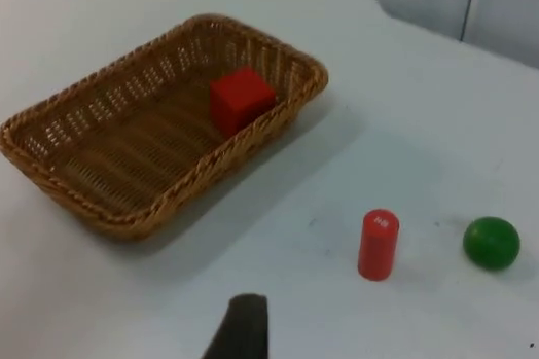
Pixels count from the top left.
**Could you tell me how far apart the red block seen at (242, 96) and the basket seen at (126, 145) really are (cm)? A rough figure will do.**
Roughly 13 cm in a straight line.

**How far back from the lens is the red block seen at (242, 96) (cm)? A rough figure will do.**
About 61 cm.

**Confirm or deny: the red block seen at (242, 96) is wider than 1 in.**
yes

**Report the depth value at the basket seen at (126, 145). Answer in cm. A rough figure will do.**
The basket seen at (126, 145) sits about 64 cm away.

